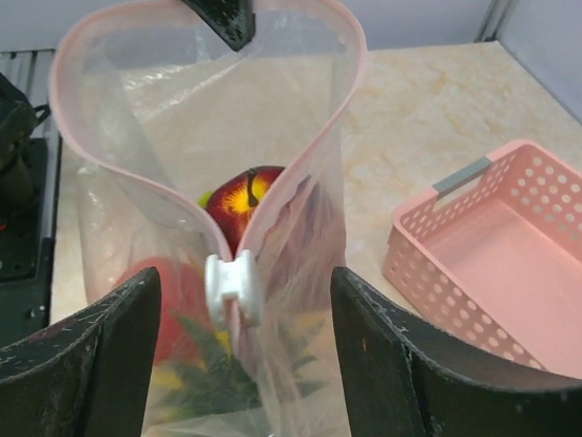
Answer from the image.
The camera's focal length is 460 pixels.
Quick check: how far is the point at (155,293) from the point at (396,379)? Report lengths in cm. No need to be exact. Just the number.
8

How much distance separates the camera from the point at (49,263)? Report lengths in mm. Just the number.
437

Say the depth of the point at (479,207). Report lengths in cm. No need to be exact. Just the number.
54

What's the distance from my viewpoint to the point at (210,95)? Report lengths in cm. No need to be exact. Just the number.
24

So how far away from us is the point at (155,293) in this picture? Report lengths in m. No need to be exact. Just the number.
0.13

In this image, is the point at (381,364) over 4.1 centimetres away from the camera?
yes

